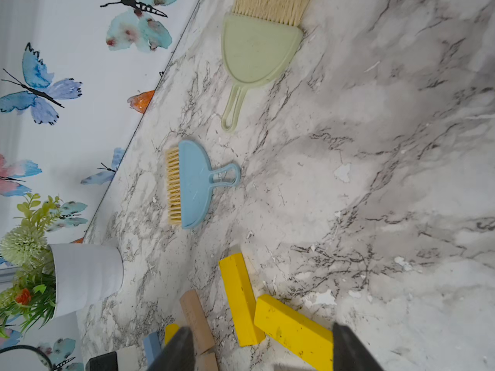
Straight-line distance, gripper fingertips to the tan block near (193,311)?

11.1 inches.

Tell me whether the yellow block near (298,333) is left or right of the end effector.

Right.

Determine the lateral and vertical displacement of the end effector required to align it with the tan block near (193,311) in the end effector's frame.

3.4 inches to the left, 7.8 inches down.

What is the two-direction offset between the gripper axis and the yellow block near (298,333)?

1.5 inches to the right, 4.9 inches down.

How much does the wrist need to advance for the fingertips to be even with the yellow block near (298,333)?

3.9 inches.

